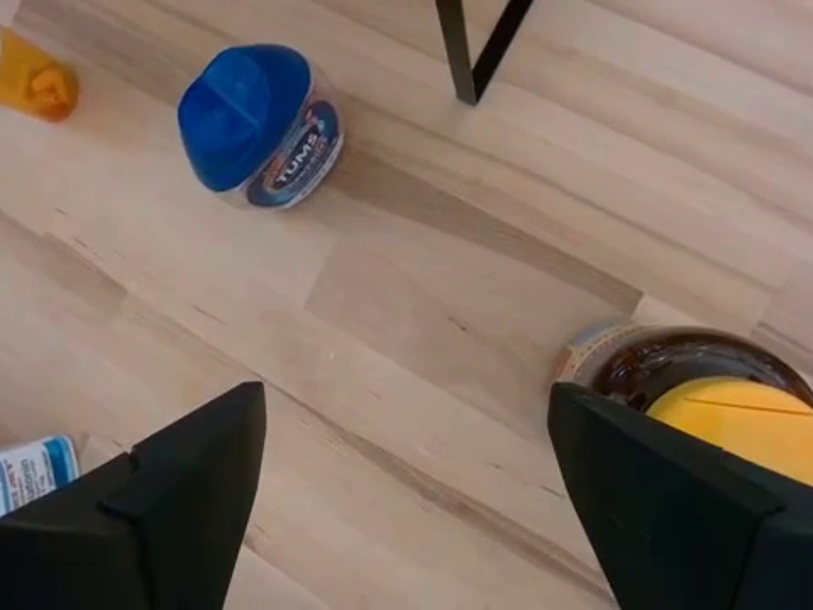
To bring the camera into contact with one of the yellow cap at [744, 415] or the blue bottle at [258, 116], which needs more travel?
the blue bottle
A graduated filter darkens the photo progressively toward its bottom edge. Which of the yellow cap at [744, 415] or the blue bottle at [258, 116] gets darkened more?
the yellow cap
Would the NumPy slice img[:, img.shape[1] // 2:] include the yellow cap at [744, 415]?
yes
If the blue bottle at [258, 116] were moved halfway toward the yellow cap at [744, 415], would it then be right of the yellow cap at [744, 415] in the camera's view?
no
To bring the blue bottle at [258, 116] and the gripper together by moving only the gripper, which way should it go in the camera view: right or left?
left
